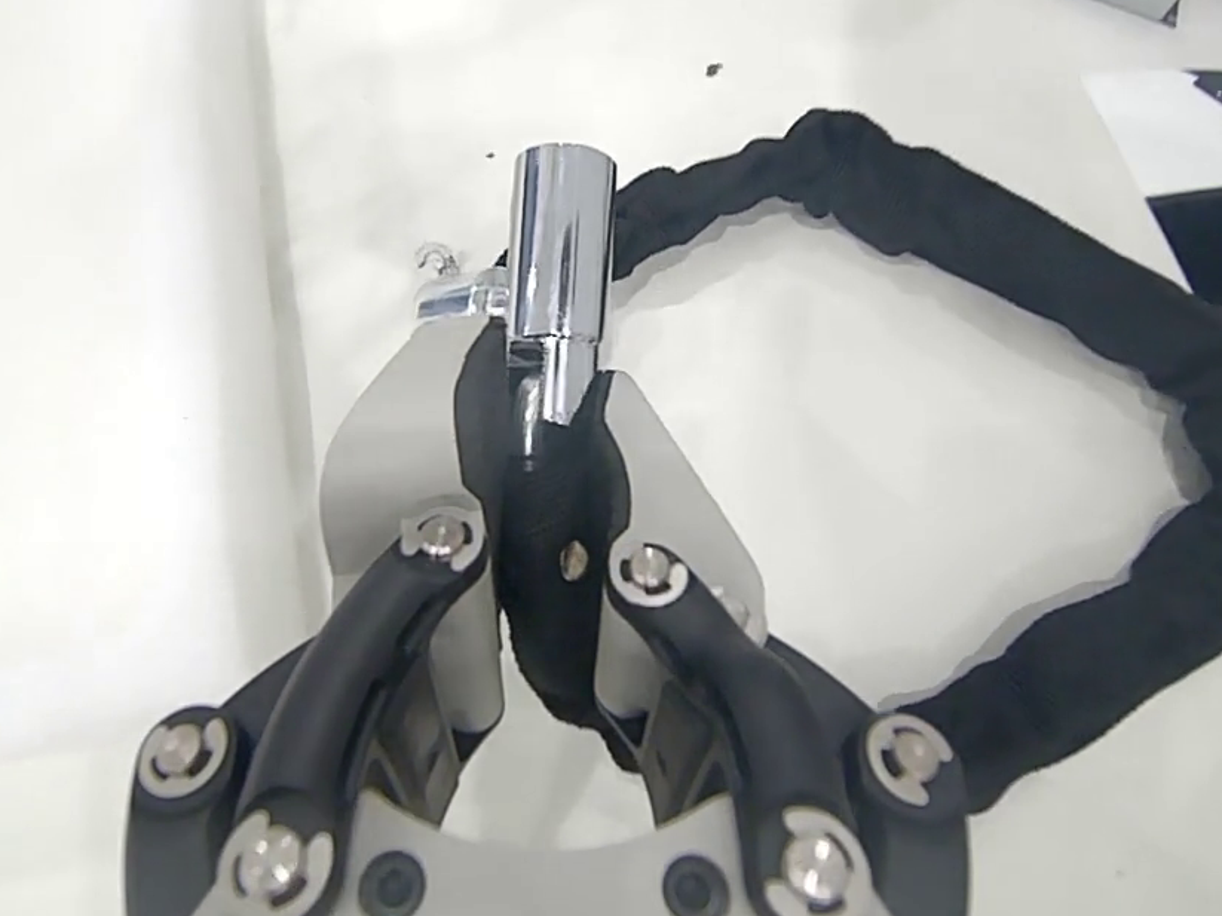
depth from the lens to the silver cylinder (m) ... 0.13
